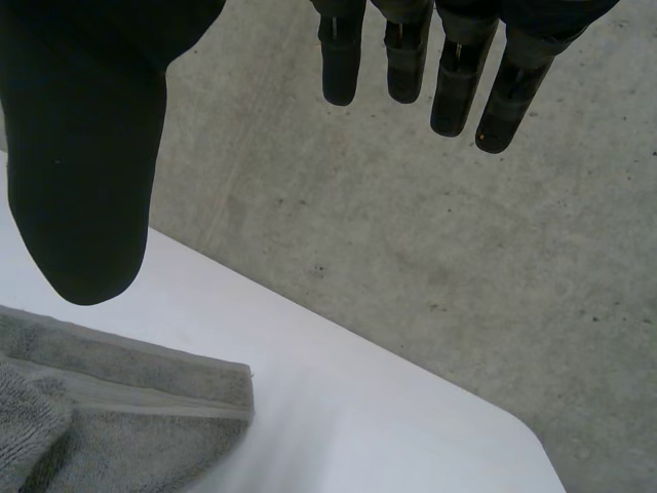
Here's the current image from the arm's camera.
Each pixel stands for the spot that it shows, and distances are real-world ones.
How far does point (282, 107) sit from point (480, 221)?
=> About 0.371 m apart.
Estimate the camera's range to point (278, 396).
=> It's 0.453 m away.
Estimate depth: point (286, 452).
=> 0.379 m, roughly.
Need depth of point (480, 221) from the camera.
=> Its depth is about 0.646 m.
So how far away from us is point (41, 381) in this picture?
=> 0.317 m.
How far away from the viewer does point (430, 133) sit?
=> 0.634 m or so.
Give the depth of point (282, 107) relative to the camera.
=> Estimated at 0.666 m.
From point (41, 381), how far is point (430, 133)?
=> Around 0.576 m.
